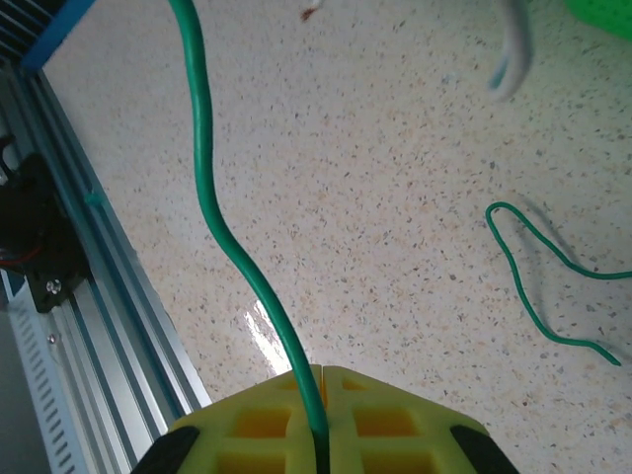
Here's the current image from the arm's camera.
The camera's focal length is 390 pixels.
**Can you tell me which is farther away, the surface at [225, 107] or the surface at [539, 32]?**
The surface at [225, 107]

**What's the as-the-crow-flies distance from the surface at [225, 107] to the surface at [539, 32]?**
24.9 centimetres

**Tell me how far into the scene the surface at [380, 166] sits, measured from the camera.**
27.1 centimetres

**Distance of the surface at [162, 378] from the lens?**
30.9 centimetres

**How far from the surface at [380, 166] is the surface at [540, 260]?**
11.7 centimetres

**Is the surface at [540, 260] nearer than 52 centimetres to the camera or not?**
Yes

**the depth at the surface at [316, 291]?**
26.9 centimetres

